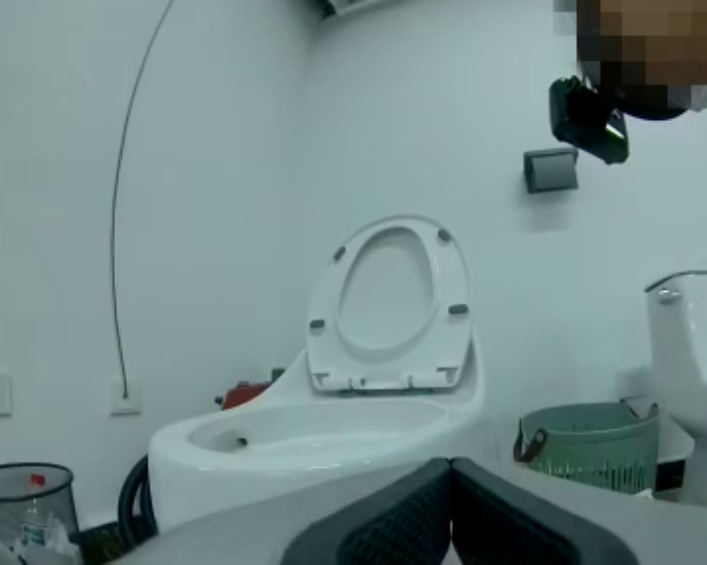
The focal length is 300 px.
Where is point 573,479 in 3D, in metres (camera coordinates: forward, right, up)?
(0.397, 0.407, -0.391)

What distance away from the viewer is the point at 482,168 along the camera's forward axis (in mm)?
967

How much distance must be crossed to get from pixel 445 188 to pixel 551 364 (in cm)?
70.9

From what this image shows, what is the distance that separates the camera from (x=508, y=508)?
5.7 centimetres

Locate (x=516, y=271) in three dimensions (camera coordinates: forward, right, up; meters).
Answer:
(0.833, 0.501, 0.043)

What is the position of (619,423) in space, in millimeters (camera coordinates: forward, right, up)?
(521, 679, -376)

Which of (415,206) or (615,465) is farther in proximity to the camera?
(415,206)

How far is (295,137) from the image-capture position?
148.9 centimetres

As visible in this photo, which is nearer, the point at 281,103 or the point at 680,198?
the point at 680,198

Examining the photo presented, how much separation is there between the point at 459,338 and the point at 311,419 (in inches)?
12.07

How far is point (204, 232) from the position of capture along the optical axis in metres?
1.012

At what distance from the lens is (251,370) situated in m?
1.080

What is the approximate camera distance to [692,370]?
29.5cm

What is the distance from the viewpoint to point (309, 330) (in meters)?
0.675

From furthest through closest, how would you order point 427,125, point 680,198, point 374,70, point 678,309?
point 374,70 → point 427,125 → point 680,198 → point 678,309

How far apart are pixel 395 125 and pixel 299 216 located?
0.561m

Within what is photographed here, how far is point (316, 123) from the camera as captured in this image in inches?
56.70

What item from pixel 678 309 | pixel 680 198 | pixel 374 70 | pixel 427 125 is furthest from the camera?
pixel 374 70

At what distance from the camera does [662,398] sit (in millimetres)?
390

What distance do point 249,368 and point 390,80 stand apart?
54.34 inches

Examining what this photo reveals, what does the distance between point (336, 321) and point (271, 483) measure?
0.474m

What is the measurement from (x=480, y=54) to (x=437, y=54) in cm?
20.7

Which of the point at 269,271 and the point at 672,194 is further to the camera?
the point at 269,271
